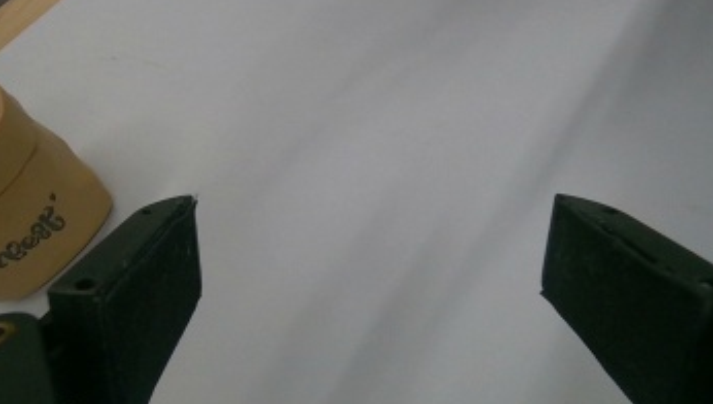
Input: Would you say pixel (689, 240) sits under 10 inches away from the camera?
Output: yes
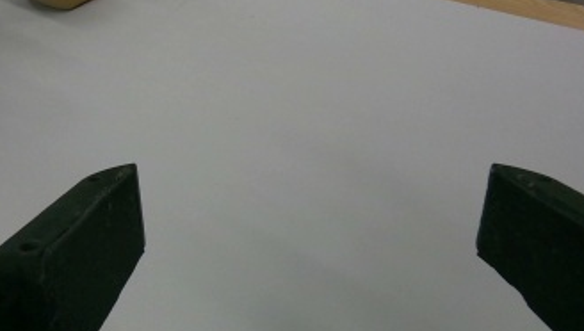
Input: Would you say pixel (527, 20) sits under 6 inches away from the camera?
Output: no
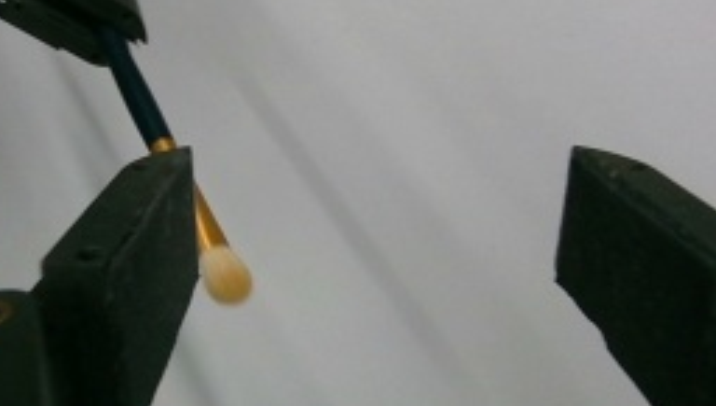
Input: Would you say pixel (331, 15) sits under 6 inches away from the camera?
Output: no
